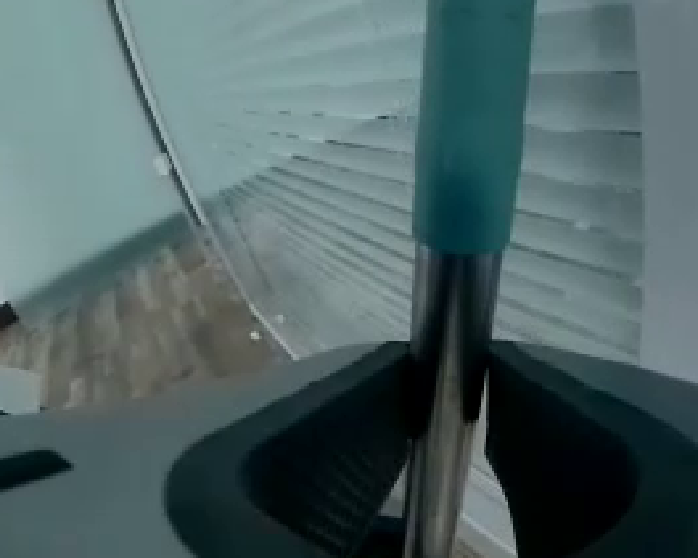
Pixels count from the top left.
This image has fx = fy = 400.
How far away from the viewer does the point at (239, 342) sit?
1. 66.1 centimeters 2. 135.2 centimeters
2. 135.2 centimeters
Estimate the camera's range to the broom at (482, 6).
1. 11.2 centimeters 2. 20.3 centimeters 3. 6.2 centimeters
3. 6.2 centimeters
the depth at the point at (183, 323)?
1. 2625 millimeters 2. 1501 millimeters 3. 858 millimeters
2. 1501 millimeters
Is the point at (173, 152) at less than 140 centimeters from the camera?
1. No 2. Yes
2. Yes
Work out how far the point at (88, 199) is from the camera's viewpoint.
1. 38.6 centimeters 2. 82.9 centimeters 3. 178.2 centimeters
3. 178.2 centimeters
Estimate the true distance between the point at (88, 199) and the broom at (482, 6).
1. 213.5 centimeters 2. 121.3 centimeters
1. 213.5 centimeters
